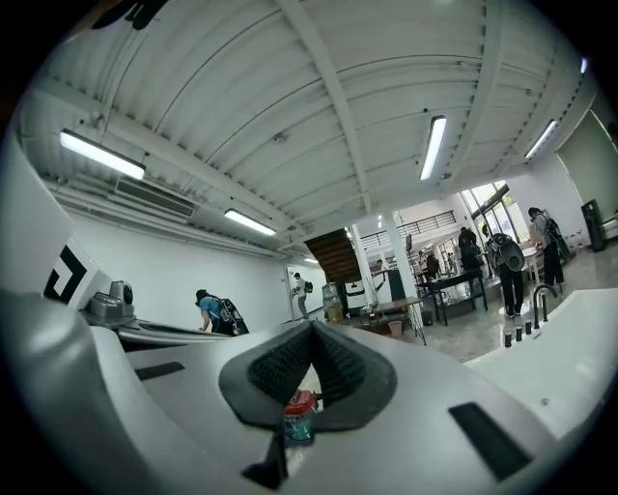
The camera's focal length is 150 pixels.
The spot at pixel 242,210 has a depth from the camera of 245 centimeters.
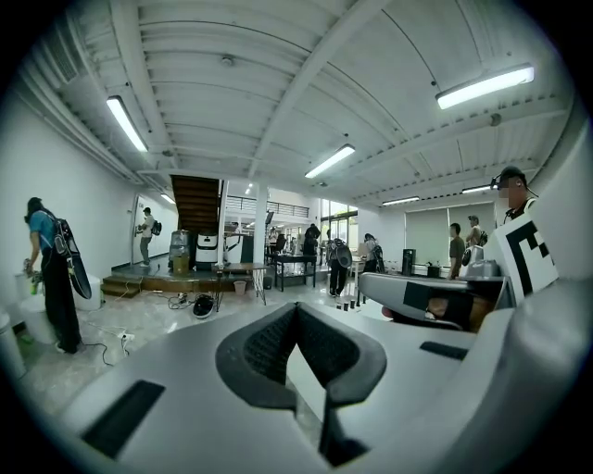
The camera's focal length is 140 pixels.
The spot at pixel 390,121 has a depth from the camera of 143 centimeters.
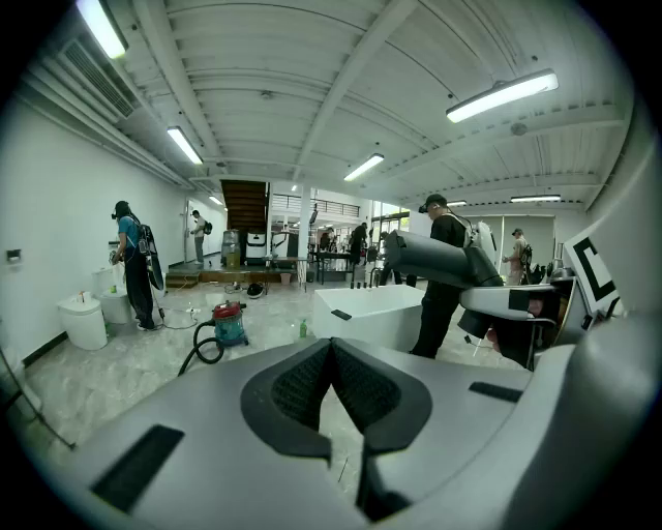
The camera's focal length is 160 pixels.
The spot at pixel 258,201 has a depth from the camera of 416 centimeters.
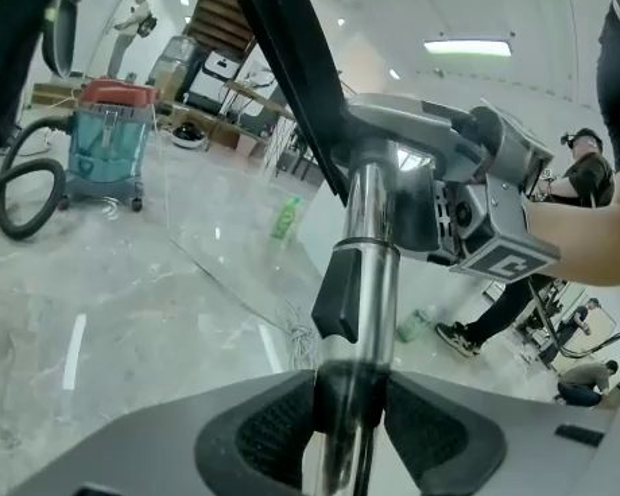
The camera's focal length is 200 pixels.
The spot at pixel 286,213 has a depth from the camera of 103 centimeters.
